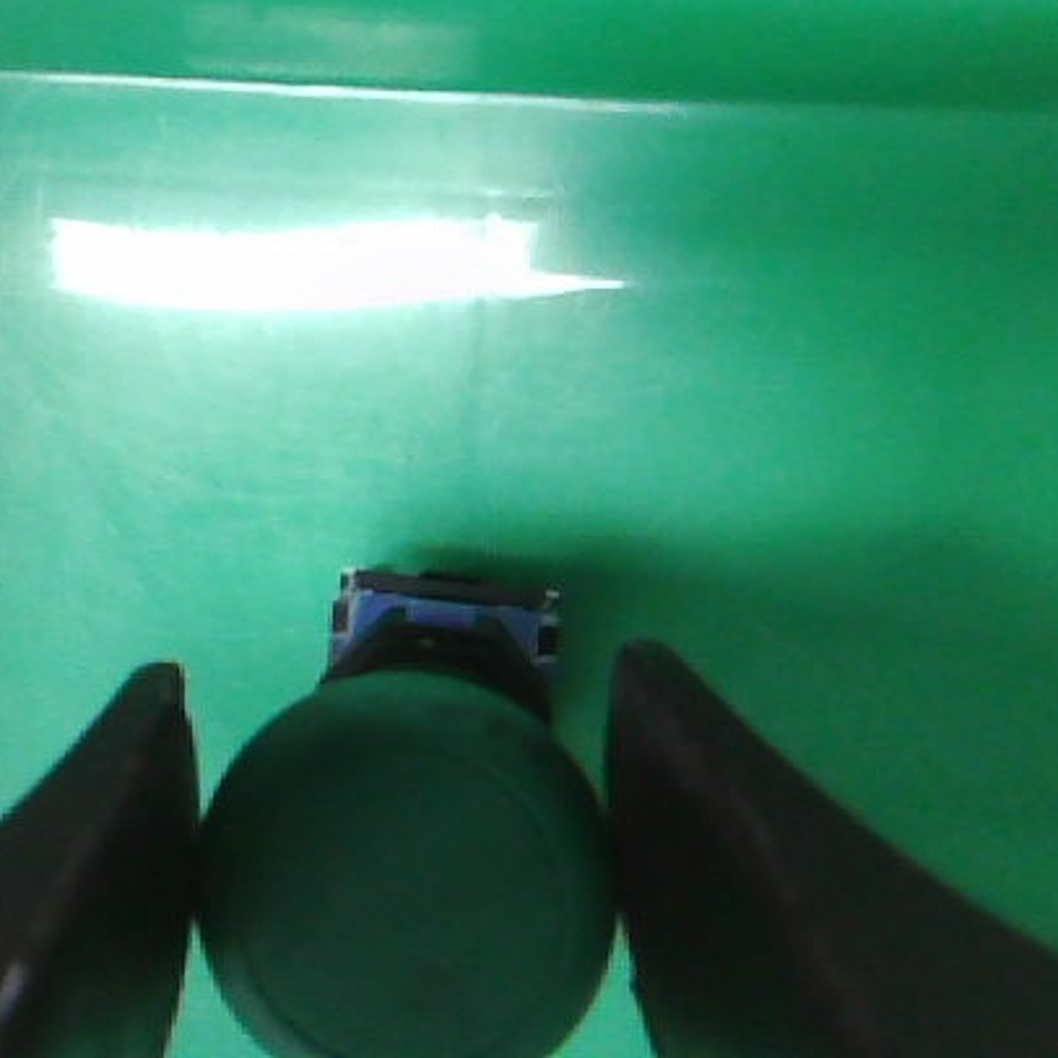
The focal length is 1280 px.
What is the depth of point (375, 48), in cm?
17.3
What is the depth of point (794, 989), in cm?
6.8
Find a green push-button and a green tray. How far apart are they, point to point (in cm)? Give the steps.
Green push-button: at (406, 877), depth ≈ 10.6 cm
Green tray: at (879, 445), depth ≈ 17.6 cm
Offset in the image plane ≈ 7.4 cm
Depth offset = 17.6 - 10.6 = 7.0 cm
Total distance = √(offset in the image plane² + depth offset²) = √(7.4² + 7.0²) = 10.2 cm
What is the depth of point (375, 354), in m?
0.188
